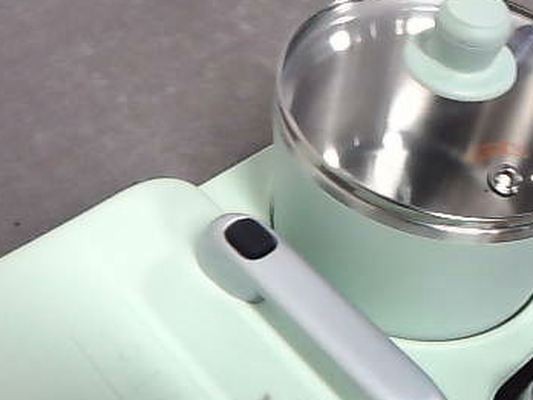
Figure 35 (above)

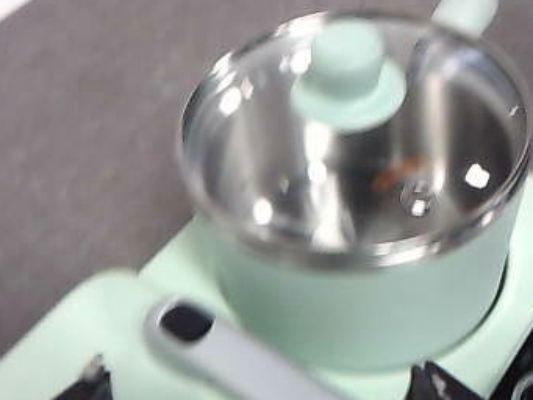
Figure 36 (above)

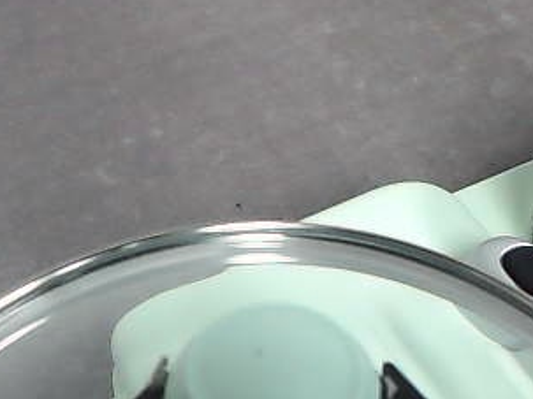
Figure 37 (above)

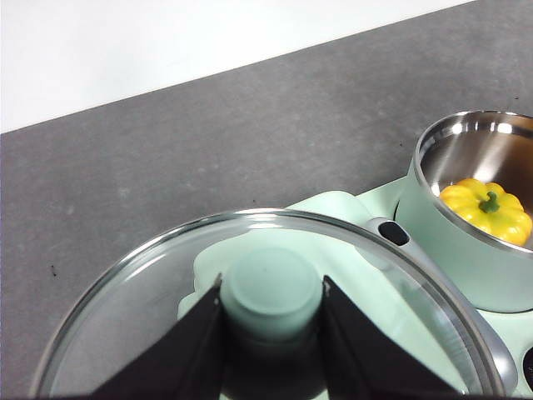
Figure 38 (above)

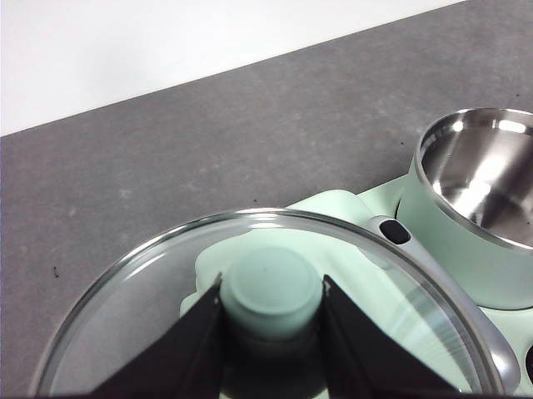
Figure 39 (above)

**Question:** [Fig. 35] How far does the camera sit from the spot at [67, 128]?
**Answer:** 50 centimetres

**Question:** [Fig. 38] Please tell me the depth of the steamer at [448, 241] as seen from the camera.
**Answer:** 28 centimetres

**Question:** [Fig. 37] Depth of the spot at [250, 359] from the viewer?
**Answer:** 11 centimetres

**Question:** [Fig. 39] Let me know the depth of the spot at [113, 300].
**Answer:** 15 centimetres

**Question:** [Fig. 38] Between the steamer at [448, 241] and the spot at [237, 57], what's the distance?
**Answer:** 49 centimetres

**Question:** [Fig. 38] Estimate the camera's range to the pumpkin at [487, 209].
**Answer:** 32 centimetres

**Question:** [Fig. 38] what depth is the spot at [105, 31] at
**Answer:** 52 centimetres

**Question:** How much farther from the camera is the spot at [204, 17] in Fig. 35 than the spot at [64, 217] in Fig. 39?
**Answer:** 14 centimetres

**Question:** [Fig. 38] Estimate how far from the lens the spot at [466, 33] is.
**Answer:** 72 centimetres

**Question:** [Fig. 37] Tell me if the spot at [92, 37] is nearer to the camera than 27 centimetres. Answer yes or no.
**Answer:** No

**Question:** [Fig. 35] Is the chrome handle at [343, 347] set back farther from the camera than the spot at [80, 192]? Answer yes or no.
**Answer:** No

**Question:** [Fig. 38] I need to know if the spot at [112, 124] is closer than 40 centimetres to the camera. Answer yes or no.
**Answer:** No

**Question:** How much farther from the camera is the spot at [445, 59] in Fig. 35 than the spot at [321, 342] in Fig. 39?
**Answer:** 20 centimetres

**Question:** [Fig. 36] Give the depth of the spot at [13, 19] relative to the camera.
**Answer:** 69 centimetres

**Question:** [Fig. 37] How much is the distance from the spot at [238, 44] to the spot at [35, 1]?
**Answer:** 16 centimetres

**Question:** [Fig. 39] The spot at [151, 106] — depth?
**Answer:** 59 centimetres

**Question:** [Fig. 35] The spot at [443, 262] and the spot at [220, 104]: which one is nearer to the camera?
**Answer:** The spot at [443, 262]

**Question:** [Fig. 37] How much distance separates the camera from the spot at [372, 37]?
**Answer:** 56 centimetres

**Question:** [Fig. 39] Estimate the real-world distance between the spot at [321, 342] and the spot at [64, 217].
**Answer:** 44 centimetres

